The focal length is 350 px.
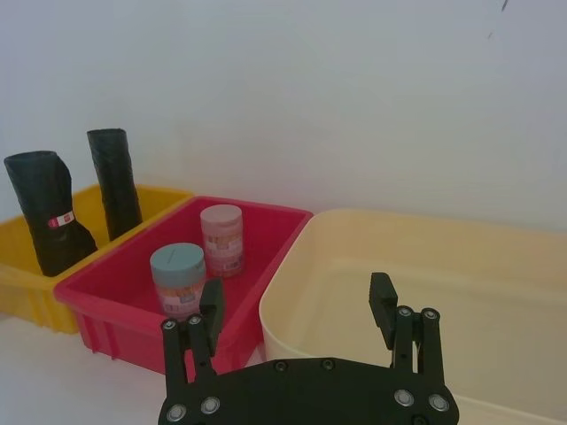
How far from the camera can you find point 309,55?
0.422m

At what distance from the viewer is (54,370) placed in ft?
1.007

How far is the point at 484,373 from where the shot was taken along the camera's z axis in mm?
307

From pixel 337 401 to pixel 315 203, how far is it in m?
0.408

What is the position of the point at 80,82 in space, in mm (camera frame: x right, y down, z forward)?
(-329, -209, 554)

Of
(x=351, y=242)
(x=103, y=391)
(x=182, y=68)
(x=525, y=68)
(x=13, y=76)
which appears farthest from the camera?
(x=13, y=76)

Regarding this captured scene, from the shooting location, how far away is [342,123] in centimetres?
44.4

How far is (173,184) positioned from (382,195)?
33.2 cm

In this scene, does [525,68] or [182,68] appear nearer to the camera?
[525,68]

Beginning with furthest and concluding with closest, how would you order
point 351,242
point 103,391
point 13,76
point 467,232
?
1. point 13,76
2. point 351,242
3. point 467,232
4. point 103,391

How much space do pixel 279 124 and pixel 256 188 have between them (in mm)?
103

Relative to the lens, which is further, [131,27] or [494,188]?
[131,27]

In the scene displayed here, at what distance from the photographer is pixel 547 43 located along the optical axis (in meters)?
0.325

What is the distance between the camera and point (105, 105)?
0.556 metres

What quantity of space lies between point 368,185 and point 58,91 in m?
0.527

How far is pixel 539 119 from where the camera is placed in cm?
35.3

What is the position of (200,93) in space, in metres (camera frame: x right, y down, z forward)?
(-0.120, -0.171, 0.496)

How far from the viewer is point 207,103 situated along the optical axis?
1.636 feet

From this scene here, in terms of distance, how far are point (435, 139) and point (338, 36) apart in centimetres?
16.3

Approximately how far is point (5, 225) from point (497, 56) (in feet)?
1.899

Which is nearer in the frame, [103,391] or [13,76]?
[103,391]

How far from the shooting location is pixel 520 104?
35.4cm

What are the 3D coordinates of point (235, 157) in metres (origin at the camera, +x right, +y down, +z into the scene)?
(-0.074, -0.082, 0.518)
